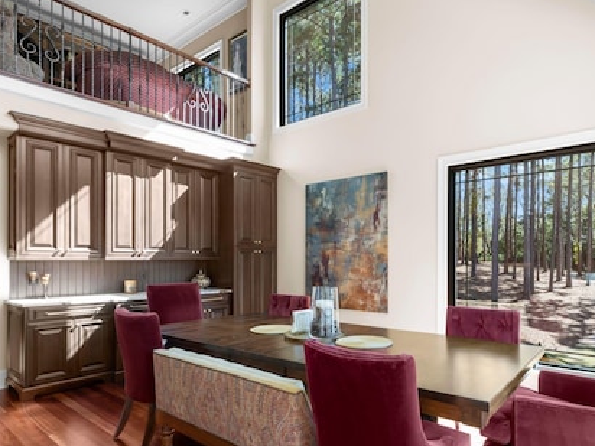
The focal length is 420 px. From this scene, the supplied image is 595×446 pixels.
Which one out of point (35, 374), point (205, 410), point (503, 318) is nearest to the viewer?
point (205, 410)

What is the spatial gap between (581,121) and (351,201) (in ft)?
8.16

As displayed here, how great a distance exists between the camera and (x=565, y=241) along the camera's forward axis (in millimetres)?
3504

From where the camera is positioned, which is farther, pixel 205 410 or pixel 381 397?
pixel 205 410

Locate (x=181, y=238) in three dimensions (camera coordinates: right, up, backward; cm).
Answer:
(-143, -22, -541)

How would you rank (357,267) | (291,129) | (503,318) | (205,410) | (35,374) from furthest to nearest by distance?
(291,129)
(357,267)
(35,374)
(503,318)
(205,410)

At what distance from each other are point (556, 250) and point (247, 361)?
2.90 meters

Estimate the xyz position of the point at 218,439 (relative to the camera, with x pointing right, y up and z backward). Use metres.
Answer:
(-0.42, -1.19, -2.23)

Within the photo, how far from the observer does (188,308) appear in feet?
13.5

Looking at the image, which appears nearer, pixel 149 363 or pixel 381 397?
pixel 381 397

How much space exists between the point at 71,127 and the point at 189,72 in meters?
3.58

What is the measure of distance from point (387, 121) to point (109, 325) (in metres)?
3.78

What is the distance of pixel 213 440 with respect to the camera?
7.42ft

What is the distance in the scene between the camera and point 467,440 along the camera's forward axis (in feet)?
5.85

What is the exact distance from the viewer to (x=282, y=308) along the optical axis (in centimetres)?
385

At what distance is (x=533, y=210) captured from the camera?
3.74m

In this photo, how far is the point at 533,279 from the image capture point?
3688mm

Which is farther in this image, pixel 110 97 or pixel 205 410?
pixel 110 97

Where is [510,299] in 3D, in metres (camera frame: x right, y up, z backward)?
(2.08, -0.75, -3.84)

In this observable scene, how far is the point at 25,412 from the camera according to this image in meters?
3.65

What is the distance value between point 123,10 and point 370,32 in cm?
442

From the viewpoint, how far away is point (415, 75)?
4632 millimetres

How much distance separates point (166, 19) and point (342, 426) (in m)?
7.73
